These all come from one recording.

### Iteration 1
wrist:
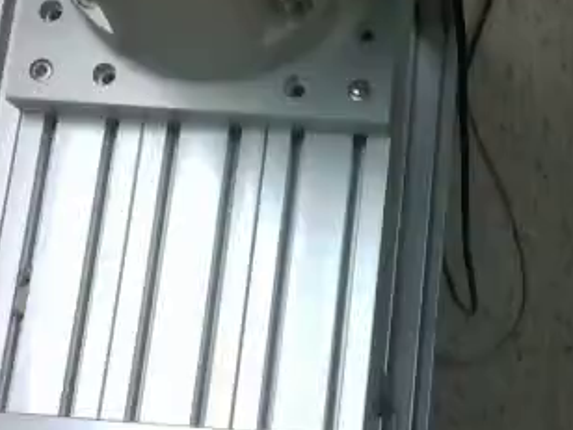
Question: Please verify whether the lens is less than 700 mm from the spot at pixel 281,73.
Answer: yep

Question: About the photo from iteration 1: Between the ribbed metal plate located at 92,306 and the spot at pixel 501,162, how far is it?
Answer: 959 mm


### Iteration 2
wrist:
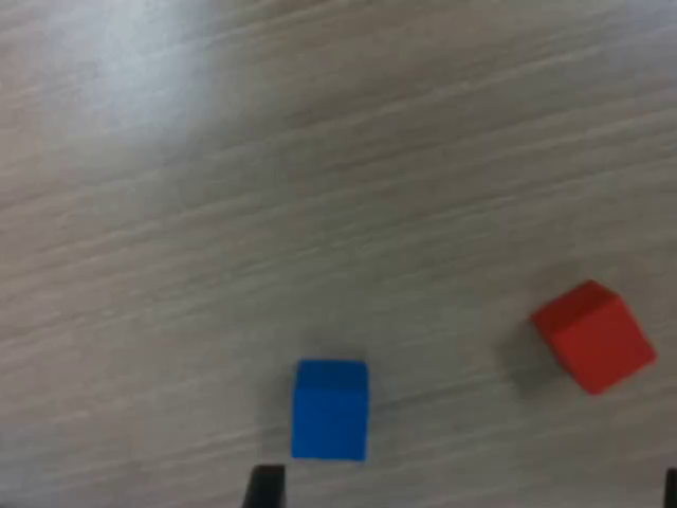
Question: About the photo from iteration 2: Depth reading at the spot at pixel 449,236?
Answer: 230 mm

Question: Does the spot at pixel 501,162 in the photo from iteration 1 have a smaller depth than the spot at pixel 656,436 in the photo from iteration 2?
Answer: nope


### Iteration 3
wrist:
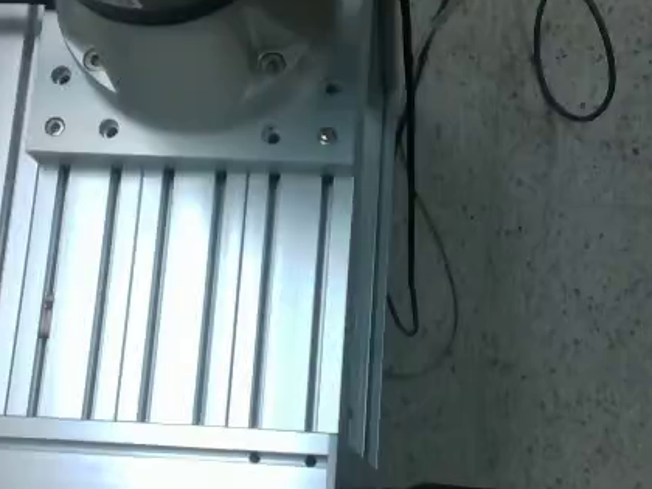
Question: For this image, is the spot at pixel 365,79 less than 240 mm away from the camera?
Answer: nope

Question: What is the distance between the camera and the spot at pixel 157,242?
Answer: 544 mm

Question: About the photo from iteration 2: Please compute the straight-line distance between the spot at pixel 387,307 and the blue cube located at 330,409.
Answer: 43 mm

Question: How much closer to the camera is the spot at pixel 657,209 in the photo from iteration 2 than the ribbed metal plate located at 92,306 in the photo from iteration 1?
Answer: 332 mm

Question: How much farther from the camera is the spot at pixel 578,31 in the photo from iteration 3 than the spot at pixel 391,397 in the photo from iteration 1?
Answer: 438 mm

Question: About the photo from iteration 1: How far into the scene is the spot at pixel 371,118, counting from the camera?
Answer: 536 mm

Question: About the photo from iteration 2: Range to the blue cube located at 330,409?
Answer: 214 mm

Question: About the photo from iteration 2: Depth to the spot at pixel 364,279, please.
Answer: 233 mm

